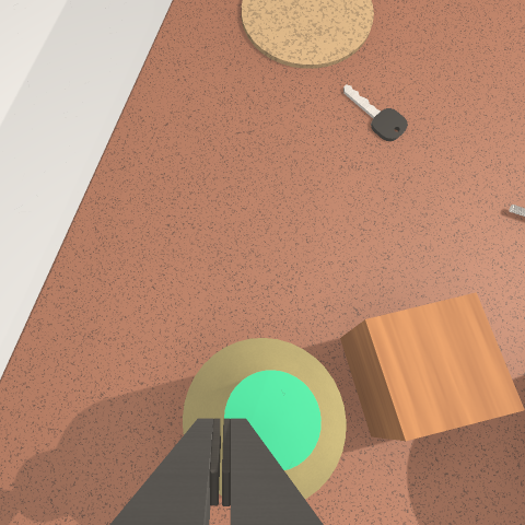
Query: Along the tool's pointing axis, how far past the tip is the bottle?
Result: 8 millimeters.
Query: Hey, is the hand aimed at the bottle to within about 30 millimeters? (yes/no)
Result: Yes.
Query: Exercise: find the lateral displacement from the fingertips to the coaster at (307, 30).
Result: Right: 56 millimeters.
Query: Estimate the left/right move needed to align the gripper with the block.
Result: Right: 94 millimeters.
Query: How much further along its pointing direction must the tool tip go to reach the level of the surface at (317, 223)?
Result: 173 millimeters.
